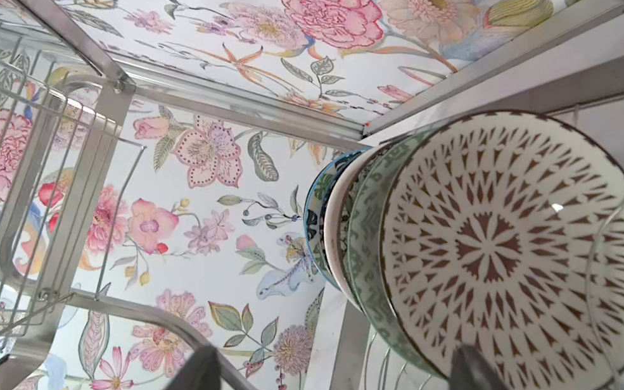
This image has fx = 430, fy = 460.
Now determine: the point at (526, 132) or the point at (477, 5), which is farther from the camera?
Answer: The point at (477, 5).
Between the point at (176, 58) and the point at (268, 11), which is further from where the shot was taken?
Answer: The point at (176, 58).
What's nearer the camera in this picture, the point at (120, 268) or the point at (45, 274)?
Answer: The point at (45, 274).
